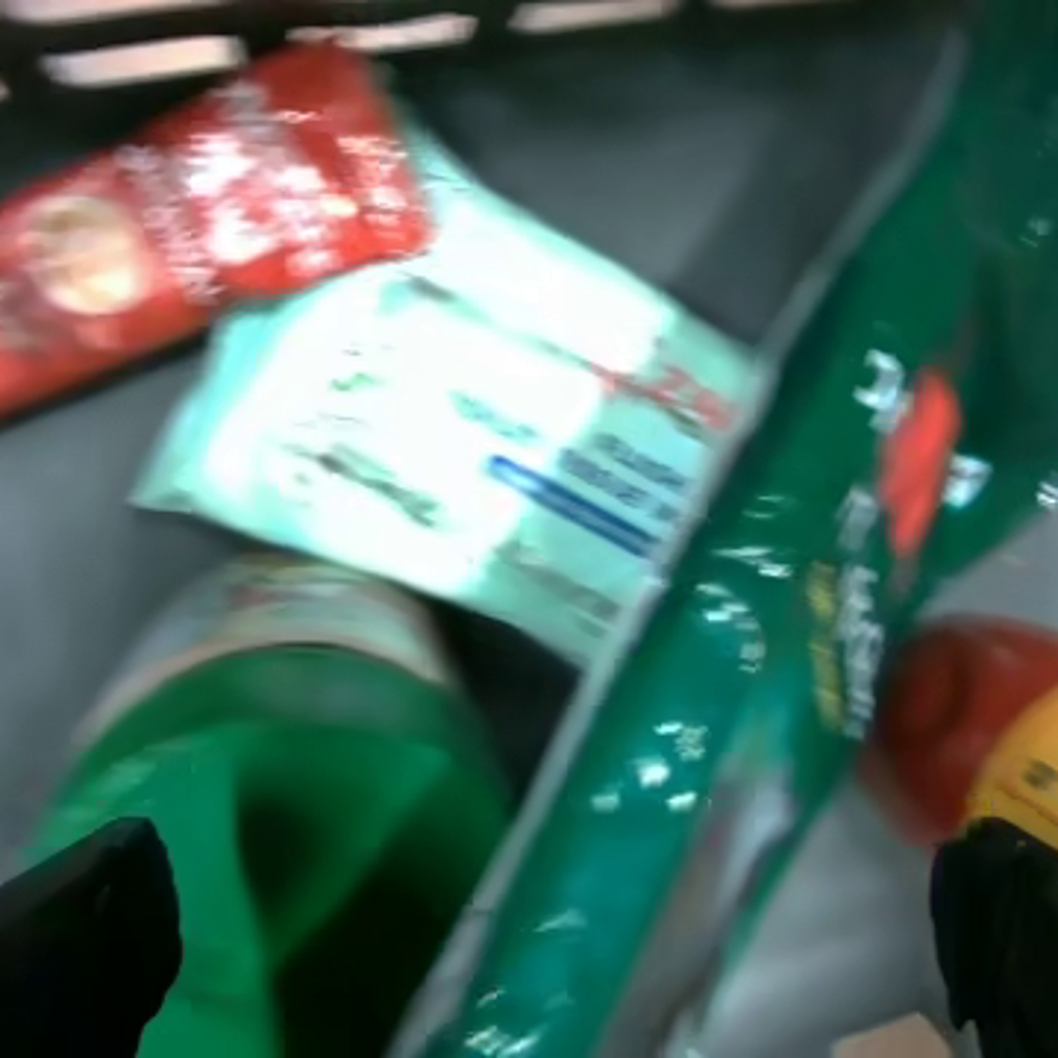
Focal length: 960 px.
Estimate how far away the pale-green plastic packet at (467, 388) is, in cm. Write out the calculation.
Actual size ≈ 6.6 cm
Edge pixels: (376, 573), (548, 228)
Size in the image = √((548 − 376)² + (573 − 228)²) = 385 px
Depth = focal length × actual size ÷ size in the image = 960 × 6.6 ÷ 385 = 16.5 cm
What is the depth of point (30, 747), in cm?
18.7
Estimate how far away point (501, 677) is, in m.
0.195
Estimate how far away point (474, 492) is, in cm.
16.7
